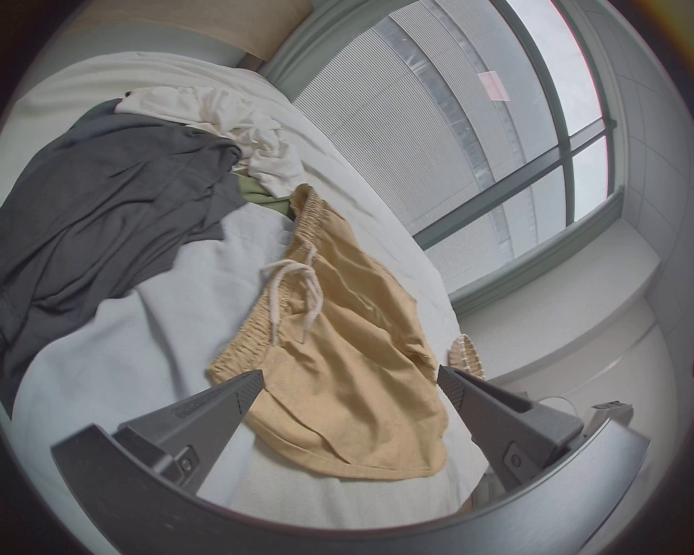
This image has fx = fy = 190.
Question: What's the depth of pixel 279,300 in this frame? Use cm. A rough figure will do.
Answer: 19 centimetres.

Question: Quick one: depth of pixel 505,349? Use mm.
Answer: Around 1428 millimetres.

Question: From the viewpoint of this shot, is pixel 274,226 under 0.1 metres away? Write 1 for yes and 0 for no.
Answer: 0

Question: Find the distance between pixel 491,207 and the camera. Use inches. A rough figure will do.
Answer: Around 45 inches.

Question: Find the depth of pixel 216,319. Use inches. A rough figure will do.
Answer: Pixel 216,319 sits about 5 inches away.

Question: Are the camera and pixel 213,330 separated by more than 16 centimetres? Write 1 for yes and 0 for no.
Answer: 0

